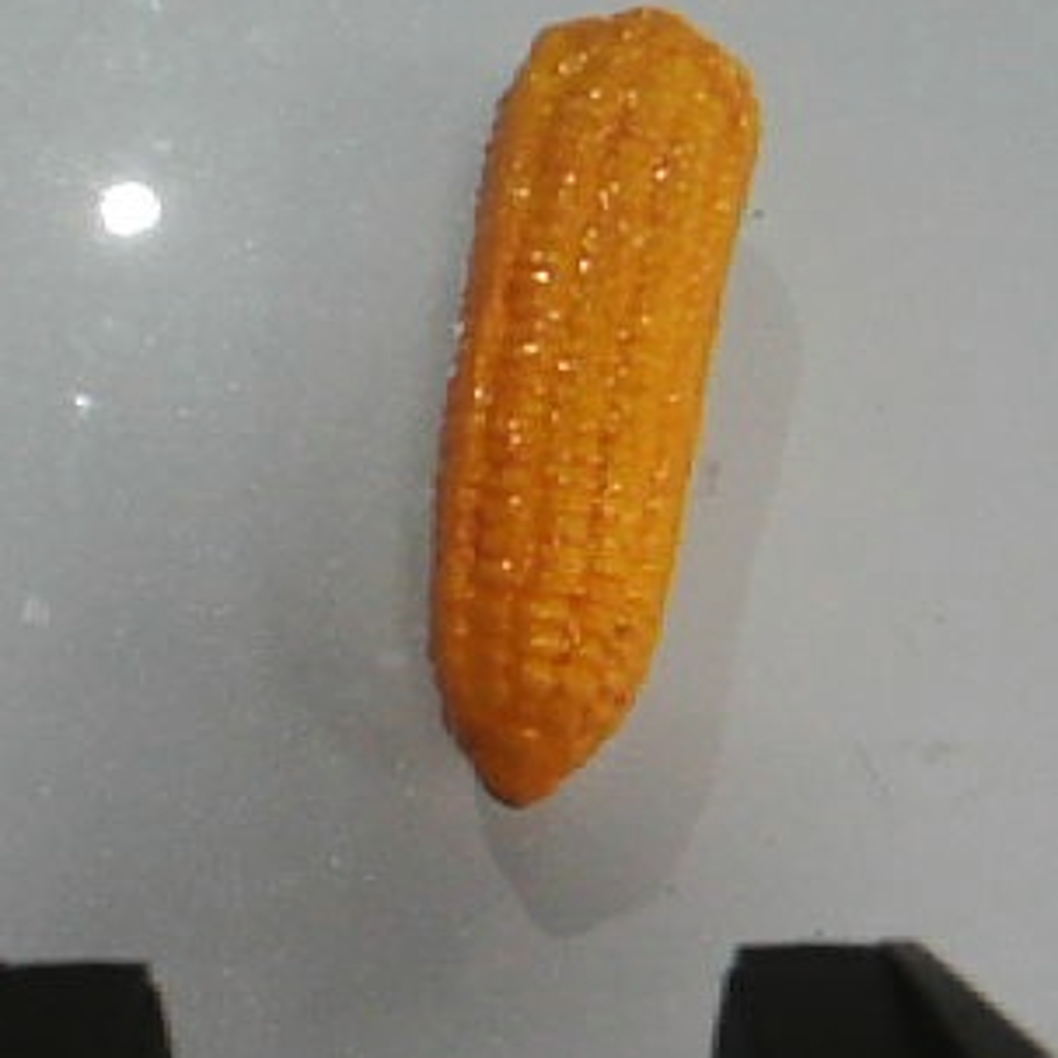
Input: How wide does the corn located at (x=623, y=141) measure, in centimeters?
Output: Best guess: 4.1 centimeters.
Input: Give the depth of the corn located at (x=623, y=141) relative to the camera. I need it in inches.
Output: The corn located at (x=623, y=141) sits about 11.0 inches away.
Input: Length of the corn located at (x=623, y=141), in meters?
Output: close to 0.134 meters
